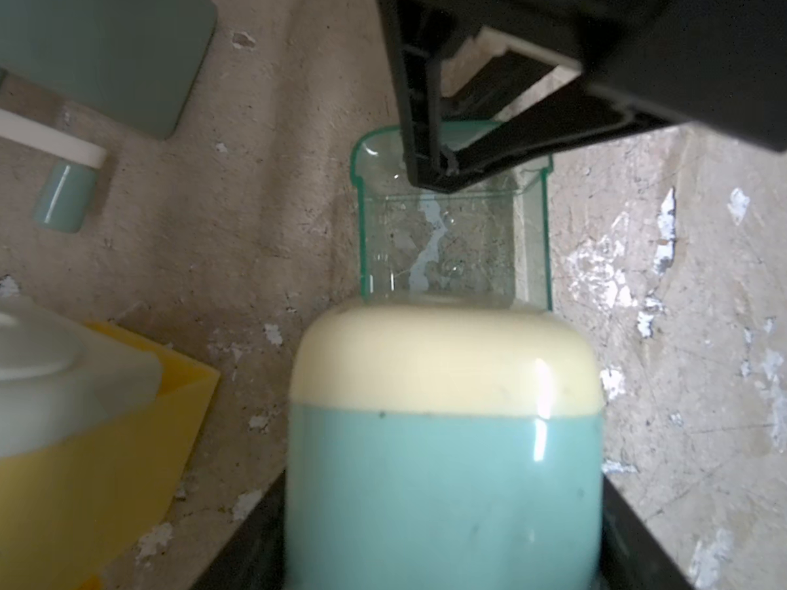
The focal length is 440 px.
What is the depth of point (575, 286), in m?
0.148
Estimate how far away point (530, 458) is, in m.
0.067
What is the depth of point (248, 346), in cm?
15.1
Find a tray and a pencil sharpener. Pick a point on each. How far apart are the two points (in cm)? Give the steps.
Tray: pixel (454, 243), depth ≈ 15.1 cm
Pencil sharpener: pixel (448, 368), depth ≈ 6.9 cm
Gap in the image plane ≈ 1.7 cm
Depth gap = 15.1 − 6.9 = 8.2 cm
Distance = √(gap in the image plane² + depth gap²) = √(1.7² + 8.2²) = 8.4 cm
